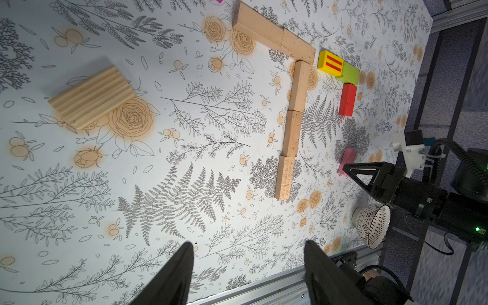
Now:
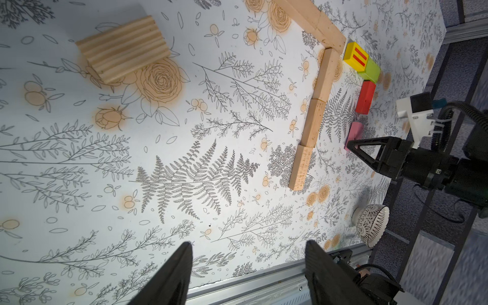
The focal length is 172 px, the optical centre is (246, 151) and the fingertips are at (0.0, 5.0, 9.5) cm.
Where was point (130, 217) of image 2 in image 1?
[116, 243]
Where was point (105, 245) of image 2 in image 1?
[94, 271]
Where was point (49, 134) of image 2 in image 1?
[34, 179]
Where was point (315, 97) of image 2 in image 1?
[290, 108]
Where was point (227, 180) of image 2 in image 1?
[209, 198]
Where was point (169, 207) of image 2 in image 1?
[153, 230]
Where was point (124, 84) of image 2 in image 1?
[98, 126]
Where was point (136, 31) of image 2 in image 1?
[101, 81]
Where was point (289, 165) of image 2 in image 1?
[273, 176]
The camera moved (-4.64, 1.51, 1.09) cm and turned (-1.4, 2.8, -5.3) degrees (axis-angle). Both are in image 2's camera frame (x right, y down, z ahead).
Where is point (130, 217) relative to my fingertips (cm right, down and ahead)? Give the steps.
Match in image 1: (116, 243)
Lens distortion: small
With the camera's turn undone = (116, 243) rotated by (1.4, -2.8, 5.3) degrees = (96, 228)
Disparity in x = 96 - 130 = -34 px
Pixels from centre = 96 - 246 = -150 px
Depth = (focal length * move right - pixels from centre * move ahead) / disparity = (172 * (-4.64) - (-150) * 1.09) / (-34) = (-798.08 - (-163.5)) / (-34) = -634.58 / (-34) = 18.7 cm
Right of the camera ≈ -12.7 cm
Down from the camera ≈ 6.7 cm
Offset = (right, down, depth) - fingertips = (-12.7, 6.7, 18.7) - (0.0, 5.0, 9.5) = (-12.7, 1.7, 9.2) cm
Between the fingers? no
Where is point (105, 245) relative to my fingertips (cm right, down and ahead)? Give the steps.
Match in image 1: (94, 271)
Lens distortion: small
With the camera's turn undone = (94, 271) rotated by (1.4, -2.8, 5.3) degrees = (70, 255)
Disparity in x = 70 - 105 = -35 px
Pixels from centre = 70 - 246 = -176 px
Depth = (focal length * move right - pixels from centre * move ahead) / disparity = (172 * (-4.64) - (-176) * 1.09) / (-35) = (-798.08 - (-191.84)) / (-35) = -606.24 / (-35) = 17.3 cm
Right of the camera ≈ -14.3 cm
Down from the camera ≈ 8.9 cm
Offset = (right, down, depth) - fingertips = (-14.3, 8.9, 17.3) - (0.0, 5.0, 9.5) = (-14.3, 3.9, 7.8) cm
Between the fingers? no
